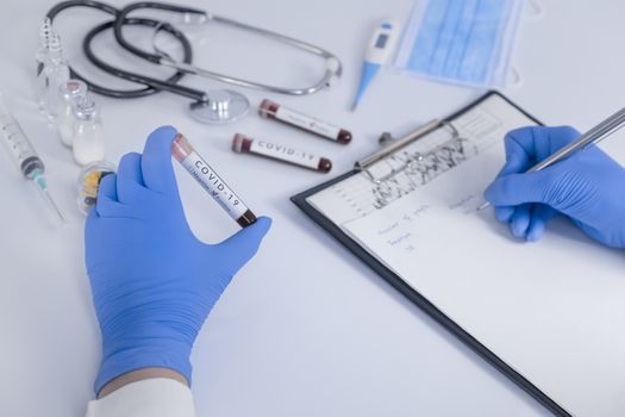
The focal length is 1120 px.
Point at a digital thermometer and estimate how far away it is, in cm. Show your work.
Position in the image: (376, 54)
Endpoints: (351, 110), (392, 19)
Span in pixels = √((392 - 351)² + (110 - 19)²) = 100 px
Real span ≈ 9.6 cm
Distance from the camera = focal length × real span / span in pixels = 1120 × 9.6 / 100 = 107.5 cm
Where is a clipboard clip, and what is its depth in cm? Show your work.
Position in the image: (401, 143)
Endpoints: (358, 170), (452, 125)
Span in pixels = √((452 - 358)² + (170 - 125)²) = 104 px
Real span ≈ 9.2 cm
Distance from the camera = focal length × real span / span in pixels = 1120 × 9.2 / 104 = 99.1 cm
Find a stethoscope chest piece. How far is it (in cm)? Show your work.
Position in the image: (220, 107)
Endpoints: (189, 111), (249, 103)
Span in pixels = √((249 - 189)² + (111 - 103)²) = 61 px
Real span ≈ 5.4 cm
Distance from the camera = focal length × real span / span in pixels = 1120 × 5.4 / 61 = 99.1 cm
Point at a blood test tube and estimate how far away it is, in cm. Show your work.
Position in the image: (280, 153)
Endpoints: (232, 141), (331, 167)
Span in pixels = √((331 - 232)² + (167 - 141)²) = 102 px
Real span ≈ 8.8 cm
Distance from the camera = focal length × real span / span in pixels = 1120 × 8.8 / 102 = 96.6 cm
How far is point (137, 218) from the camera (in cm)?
85.3
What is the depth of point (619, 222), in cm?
92.4
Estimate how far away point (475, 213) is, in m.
0.959
